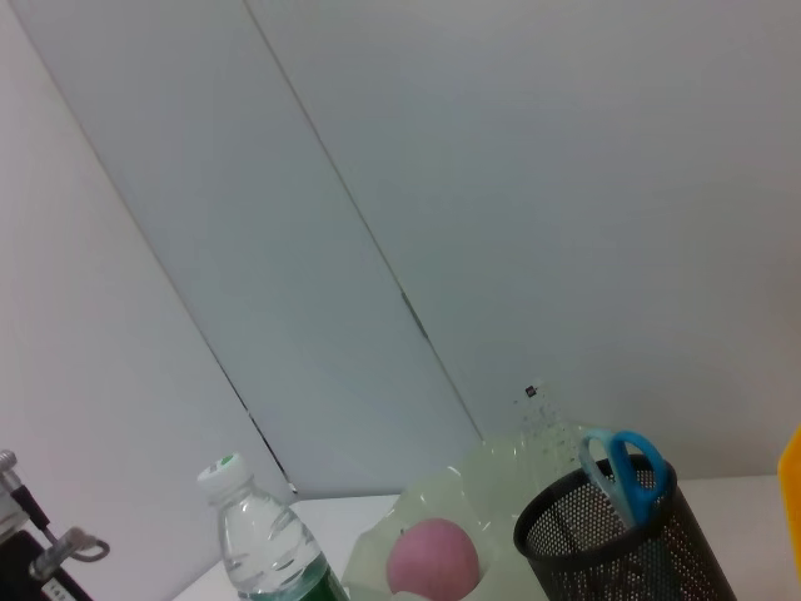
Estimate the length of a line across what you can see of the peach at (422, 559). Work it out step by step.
Physical span ≈ 6.3 cm
Edges: (388, 559), (477, 559)
Apparent span = 477 - 388 = 89 px
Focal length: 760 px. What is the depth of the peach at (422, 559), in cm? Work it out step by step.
Depth = focal length × physical span / apparent span = 760 × 6.3 / 89 = 53.8 cm
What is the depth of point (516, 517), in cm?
61.5
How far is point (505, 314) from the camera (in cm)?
59.6
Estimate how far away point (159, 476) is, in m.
0.91
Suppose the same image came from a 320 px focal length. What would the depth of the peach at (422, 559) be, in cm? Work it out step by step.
Depth = focal length × physical span / apparent span = 320 × 6.3 / 89 = 22.7 cm
